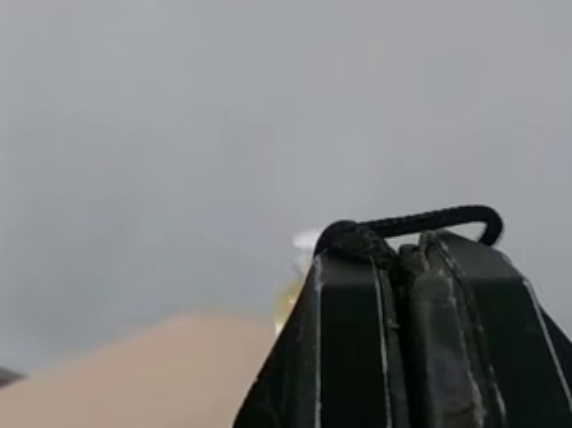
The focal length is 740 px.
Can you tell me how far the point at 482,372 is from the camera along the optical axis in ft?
0.212

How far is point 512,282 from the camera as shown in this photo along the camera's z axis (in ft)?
0.250

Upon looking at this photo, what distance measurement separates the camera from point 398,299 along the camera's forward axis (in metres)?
0.079

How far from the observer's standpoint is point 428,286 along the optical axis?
0.078 metres

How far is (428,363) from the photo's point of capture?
0.224ft

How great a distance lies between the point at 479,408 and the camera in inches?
2.45
